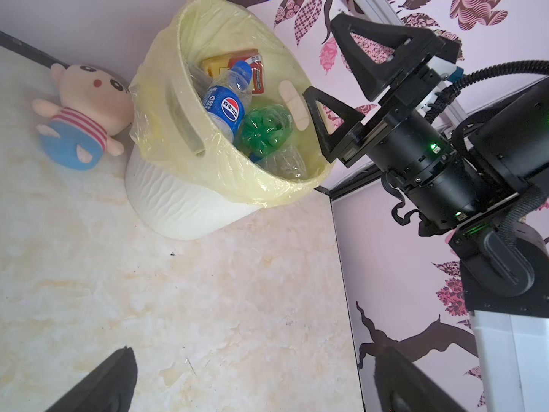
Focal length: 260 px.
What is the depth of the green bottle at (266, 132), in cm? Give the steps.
Real size ~ 6.2 cm
Opposite edges: (247, 113), (280, 146)
Apparent size = sqrt((280 - 247)**2 + (146 - 113)**2) = 47 px
Distance from the camera = focal length * real size / apparent size = 260 * 6.2 / 47 = 34.3 cm
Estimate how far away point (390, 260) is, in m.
0.786
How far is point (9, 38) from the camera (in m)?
0.447
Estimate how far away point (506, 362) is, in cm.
22.6
